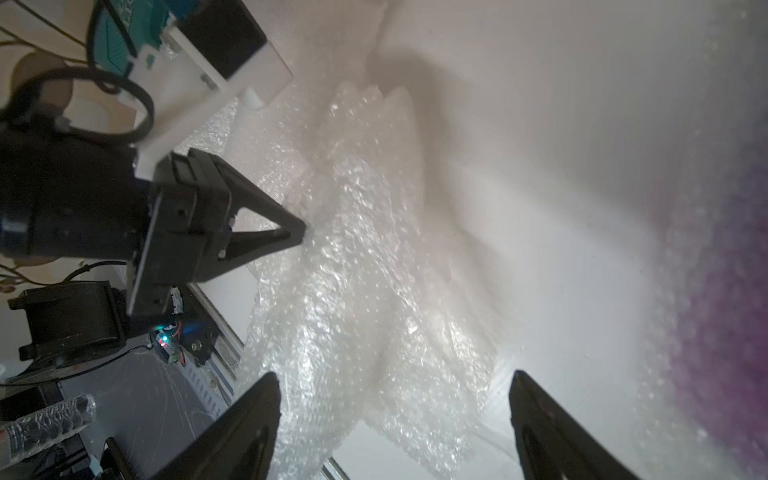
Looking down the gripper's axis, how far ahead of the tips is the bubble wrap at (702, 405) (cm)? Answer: About 4.1 cm
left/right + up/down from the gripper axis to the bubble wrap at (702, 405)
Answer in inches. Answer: Right by 7.4 in / down by 2.7 in
